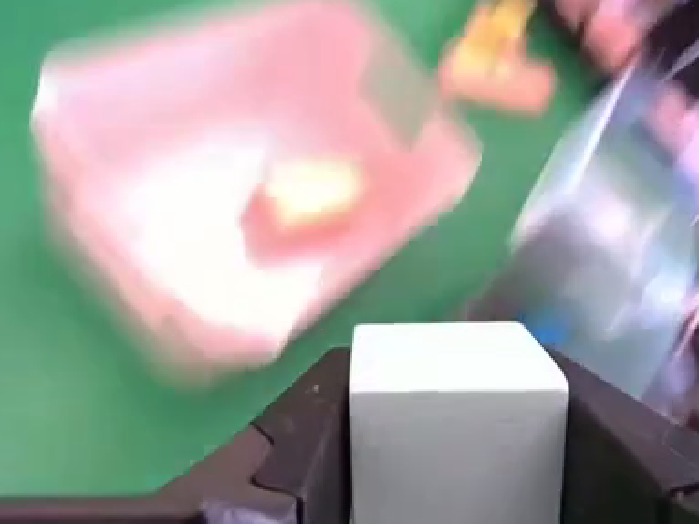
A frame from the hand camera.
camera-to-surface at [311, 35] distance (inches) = 14
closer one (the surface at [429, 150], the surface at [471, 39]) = surface at [429, 150]
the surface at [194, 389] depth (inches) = 11
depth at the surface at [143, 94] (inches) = 12
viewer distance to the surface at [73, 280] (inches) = 11
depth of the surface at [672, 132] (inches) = 20
